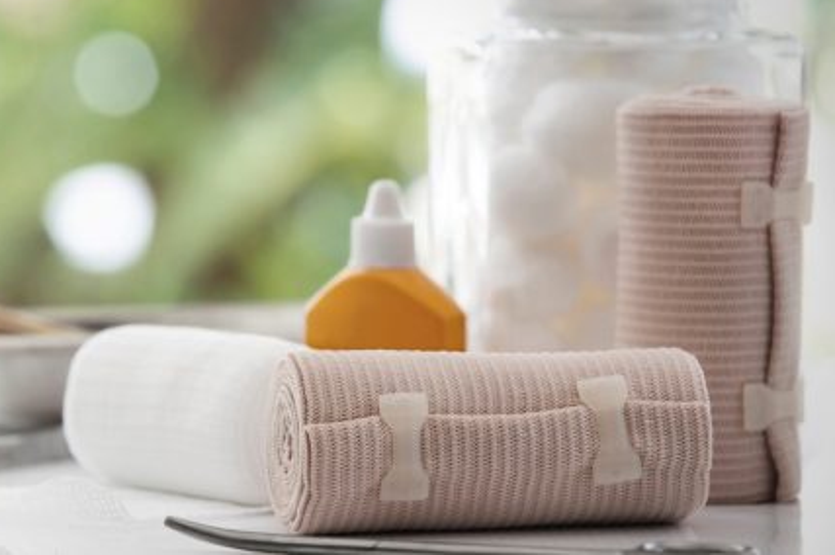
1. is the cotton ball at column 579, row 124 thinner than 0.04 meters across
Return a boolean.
true
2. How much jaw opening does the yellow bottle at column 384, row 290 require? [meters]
0.044 meters
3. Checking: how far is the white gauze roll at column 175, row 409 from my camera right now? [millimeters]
877 millimeters
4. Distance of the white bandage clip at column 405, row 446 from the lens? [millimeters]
811 millimeters
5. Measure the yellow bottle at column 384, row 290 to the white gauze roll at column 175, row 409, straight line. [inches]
2.6 inches
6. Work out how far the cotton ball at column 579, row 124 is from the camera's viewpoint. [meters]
0.898 meters
